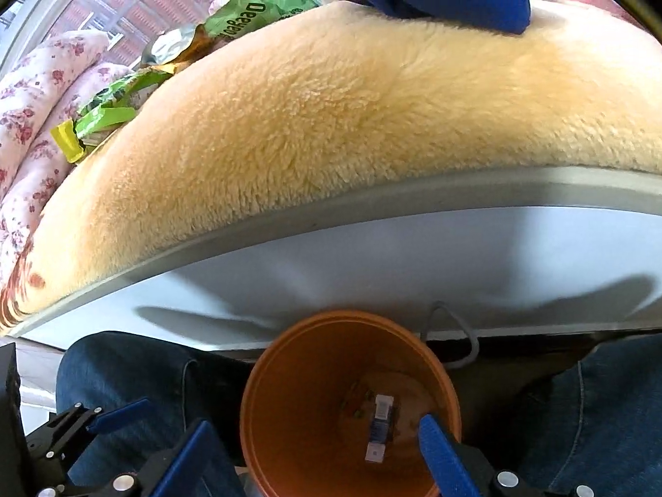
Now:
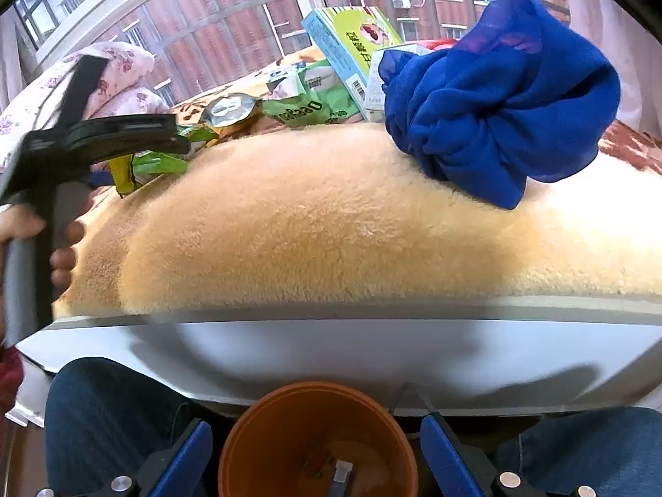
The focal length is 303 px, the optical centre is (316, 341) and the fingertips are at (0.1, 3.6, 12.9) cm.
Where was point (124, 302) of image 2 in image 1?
[88, 269]
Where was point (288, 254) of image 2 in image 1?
[220, 155]
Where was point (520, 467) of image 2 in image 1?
[580, 406]
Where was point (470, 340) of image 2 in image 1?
[499, 239]
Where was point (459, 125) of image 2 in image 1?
out of view
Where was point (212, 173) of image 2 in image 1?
[148, 106]
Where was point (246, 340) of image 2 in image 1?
[237, 276]
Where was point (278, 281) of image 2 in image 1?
[219, 194]
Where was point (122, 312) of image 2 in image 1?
[92, 280]
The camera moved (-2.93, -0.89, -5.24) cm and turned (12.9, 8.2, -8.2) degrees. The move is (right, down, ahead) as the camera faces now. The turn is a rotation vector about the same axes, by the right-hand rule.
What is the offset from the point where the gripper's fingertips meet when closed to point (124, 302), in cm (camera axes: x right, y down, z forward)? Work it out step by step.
Match in image 1: (88, 269)
Lens distortion: too large to triangulate
Depth by eye ≈ 20.9 cm
Right of the camera ≈ -15.6 cm
Down from the camera ≈ -3.2 cm
Offset = (right, down, depth) - fingertips = (-15.6, -3.2, 20.9) - (0.1, 3.6, 12.9) = (-15.7, -6.8, 8.0) cm
If I closed now, would that point be between the fingertips? no
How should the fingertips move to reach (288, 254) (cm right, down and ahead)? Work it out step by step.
Match in image 1: (220, 155)
Lens distortion: too large to triangulate
Depth by eye ≈ 16.1 cm
Right of the camera ≈ -1.5 cm
Down from the camera ≈ -4.8 cm
Offset = (right, down, depth) - fingertips = (-1.5, -4.8, 16.1) - (0.1, 3.6, 12.9) = (-1.6, -8.4, 3.2) cm
If I closed now, would that point be between the fingertips? no
